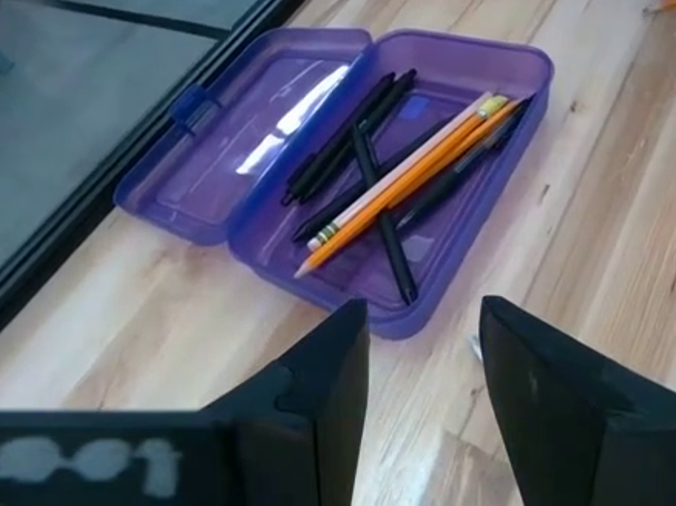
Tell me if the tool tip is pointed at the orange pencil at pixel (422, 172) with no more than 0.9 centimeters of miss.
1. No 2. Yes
1
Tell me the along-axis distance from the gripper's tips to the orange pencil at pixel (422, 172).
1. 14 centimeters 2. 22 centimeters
2
